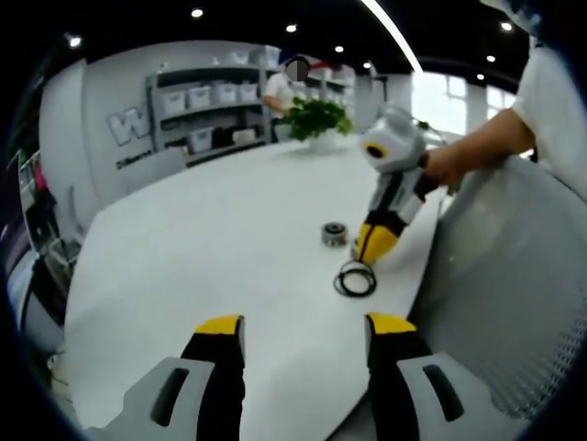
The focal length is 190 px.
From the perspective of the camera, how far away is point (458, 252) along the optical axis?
23.0 cm

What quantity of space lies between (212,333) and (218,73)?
2802 mm

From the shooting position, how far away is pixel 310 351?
15.4cm

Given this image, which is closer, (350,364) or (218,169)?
(350,364)

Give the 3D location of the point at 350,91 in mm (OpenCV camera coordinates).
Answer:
(1211, -3201, 3729)

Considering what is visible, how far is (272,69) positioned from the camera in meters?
2.054

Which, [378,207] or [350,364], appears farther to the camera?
[378,207]

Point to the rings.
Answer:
[355, 278]

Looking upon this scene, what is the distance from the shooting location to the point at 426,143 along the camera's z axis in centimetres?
19.5

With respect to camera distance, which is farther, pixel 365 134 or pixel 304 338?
pixel 365 134

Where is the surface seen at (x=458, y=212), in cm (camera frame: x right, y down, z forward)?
(30.4, -2.6, 28.3)

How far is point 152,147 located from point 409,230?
2.787m

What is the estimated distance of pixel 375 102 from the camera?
391.4 cm

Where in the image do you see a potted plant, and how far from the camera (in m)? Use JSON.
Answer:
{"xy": [316, 118], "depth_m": 0.816}

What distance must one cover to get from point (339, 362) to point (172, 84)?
2.897 metres

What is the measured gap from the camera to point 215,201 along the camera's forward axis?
0.483m

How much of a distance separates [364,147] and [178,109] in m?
2.209

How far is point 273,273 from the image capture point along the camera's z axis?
9.80 inches

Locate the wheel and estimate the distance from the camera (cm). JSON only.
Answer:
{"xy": [333, 233], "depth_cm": 28.4}

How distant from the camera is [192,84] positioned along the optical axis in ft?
5.861
